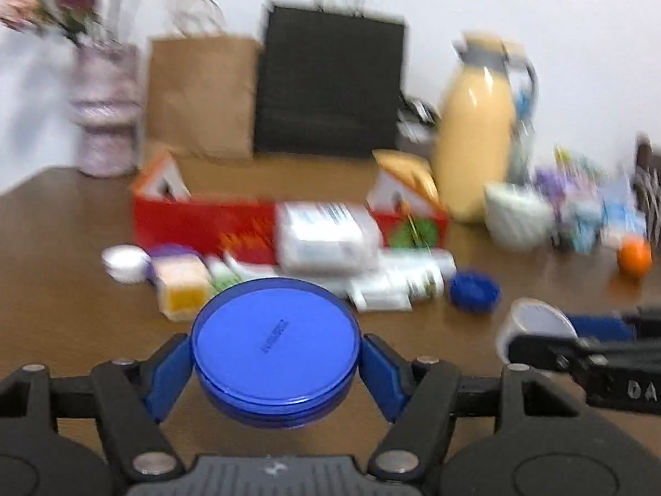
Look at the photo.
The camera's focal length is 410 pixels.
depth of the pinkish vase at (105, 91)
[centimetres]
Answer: 63.1 centimetres
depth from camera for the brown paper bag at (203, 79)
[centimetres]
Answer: 69.4 centimetres
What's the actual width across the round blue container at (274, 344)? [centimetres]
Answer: 5.5 centimetres
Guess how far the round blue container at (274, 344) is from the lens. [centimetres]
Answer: 13.4 centimetres
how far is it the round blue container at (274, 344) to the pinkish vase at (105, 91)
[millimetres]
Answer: 643 millimetres
